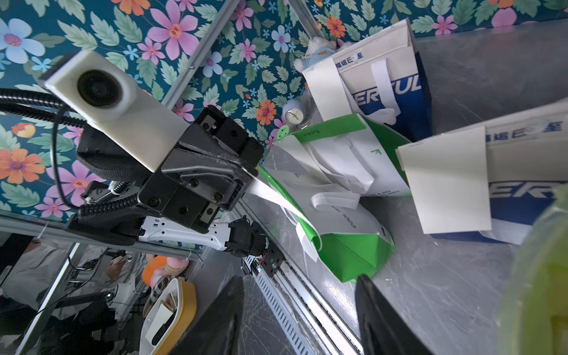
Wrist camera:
Question: What's the camera's distance to pixel [86, 36]?
Answer: 52.0 cm

Question: What's the camera's distance to pixel [508, 104]?
Answer: 39.6 cm

Question: What's the camera's distance to pixel [263, 47]?
Answer: 75.2 cm

Question: What's the camera's distance to pixel [464, 89]?
Answer: 46.1 cm

Question: What's the camera's distance to pixel [153, 337]?
Answer: 70.6 cm

Question: What's the camera's distance to pixel [365, 315]?
Answer: 7.6 cm

